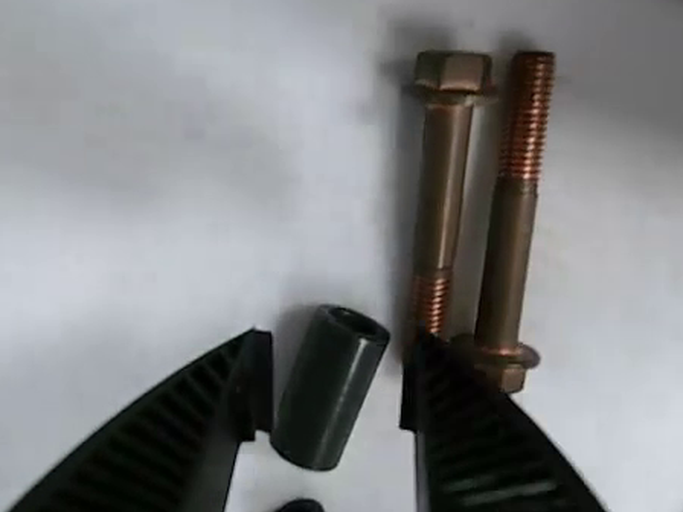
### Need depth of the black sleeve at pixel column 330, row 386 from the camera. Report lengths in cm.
15.1 cm

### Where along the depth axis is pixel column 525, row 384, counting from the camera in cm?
17.5 cm

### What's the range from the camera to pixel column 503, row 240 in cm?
15.5 cm

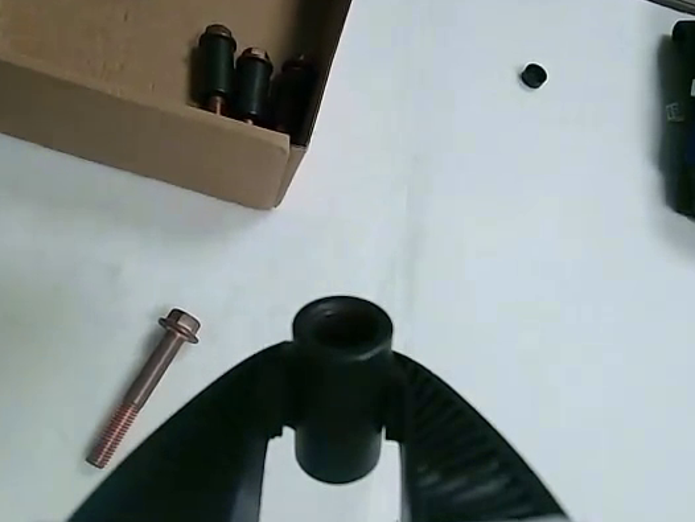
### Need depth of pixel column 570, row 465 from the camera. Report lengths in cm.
30.2 cm

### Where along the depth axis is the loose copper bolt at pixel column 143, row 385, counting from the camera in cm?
26.1 cm

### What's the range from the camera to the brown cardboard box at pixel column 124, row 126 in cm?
26.9 cm

